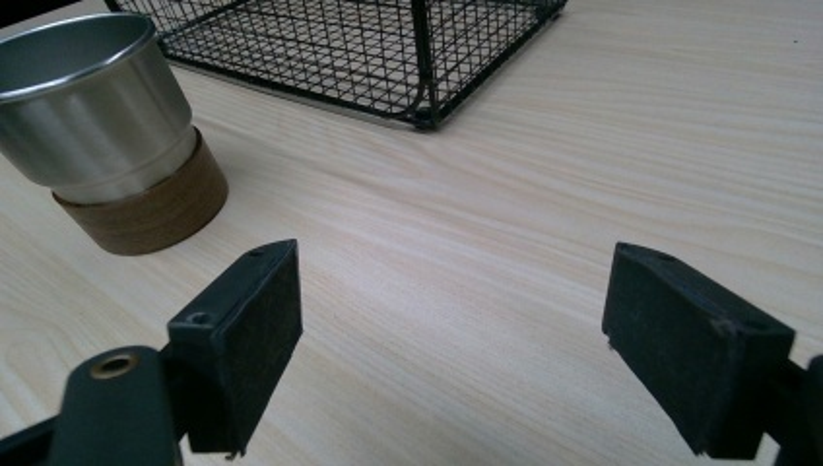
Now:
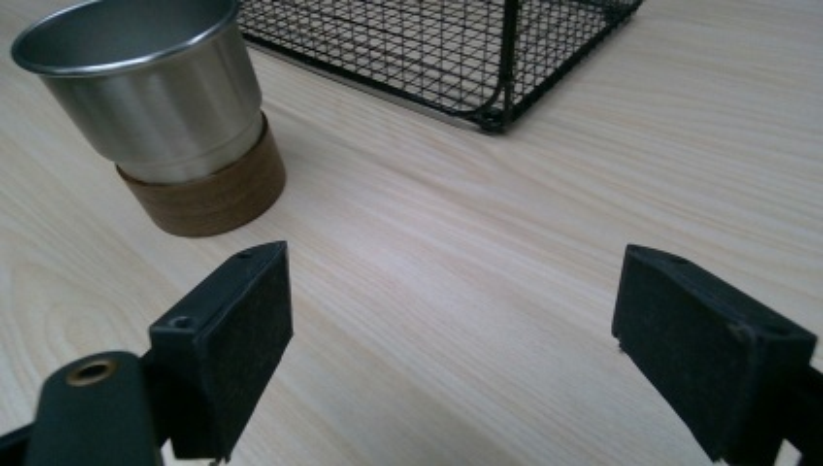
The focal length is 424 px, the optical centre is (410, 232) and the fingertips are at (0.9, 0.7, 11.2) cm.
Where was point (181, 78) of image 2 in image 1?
[101, 97]
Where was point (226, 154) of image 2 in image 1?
[159, 169]
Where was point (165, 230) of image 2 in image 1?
[107, 249]
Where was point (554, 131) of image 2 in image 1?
[484, 123]
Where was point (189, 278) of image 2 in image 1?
[133, 295]
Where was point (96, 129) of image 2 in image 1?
[22, 154]
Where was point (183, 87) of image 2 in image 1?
[104, 106]
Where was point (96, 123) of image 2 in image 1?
[21, 148]
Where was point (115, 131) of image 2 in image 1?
[41, 154]
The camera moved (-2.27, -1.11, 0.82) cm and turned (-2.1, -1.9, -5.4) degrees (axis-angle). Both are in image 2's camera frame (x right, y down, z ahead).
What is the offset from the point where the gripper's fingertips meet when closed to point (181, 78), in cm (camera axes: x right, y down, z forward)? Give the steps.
In image 1: (101, 97)
Lens distortion: small
With the camera's turn undone = (101, 97) rotated by (2.1, 1.9, 5.4) degrees = (133, 55)
Disparity in x = 133 - 181 = -48 px
Pixels from centre = 133 - 410 = -277 px
Depth = (focal length × move right - pixels from centre × move ahead) / disparity = (424 × (-2.27) - (-277) × 0.82) / (-48) = (-962.48 - (-227.14)) / (-48) = -735.34 / (-48) = 15.3 cm
Right of the camera = (x - centre x) × depth / focal length = (181 - 410) × 15.3 / 424 = -8.3 cm
Down from the camera = (y - centre y) × depth / focal length = (78 - 232) × 15.3 / 424 = -5.6 cm
From the fingertips = (right, down, depth) - fingertips = (-8.3, -5.6, 15.3) - (0.9, 0.7, 11.2) = (-9.2, -6.3, 4.1) cm
Between the fingers? no
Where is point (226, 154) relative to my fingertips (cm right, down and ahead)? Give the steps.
In image 1: (159, 169)
Lens distortion: small
With the camera's turn undone = (159, 169) rotated by (2.1, 1.9, 5.4) degrees = (184, 132)
Disparity in x = 184 - 226 = -42 px
Pixels from centre = 184 - 410 = -226 px
Depth = (focal length × move right - pixels from centre × move ahead) / disparity = (424 × (-2.27) - (-226) × 0.82) / (-42) = (-962.48 - (-185.32)) / (-42) = -777.16 / (-42) = 18.5 cm
Right of the camera = (x - centre x) × depth / focal length = (226 - 410) × 18.5 / 424 = -8.0 cm
Down from the camera = (y - centre y) × depth / focal length = (154 - 232) × 18.5 / 424 = -3.4 cm
From the fingertips = (right, down, depth) - fingertips = (-8.0, -3.4, 18.5) - (0.9, 0.7, 11.2) = (-8.9, -4.1, 7.3) cm
Between the fingers? no
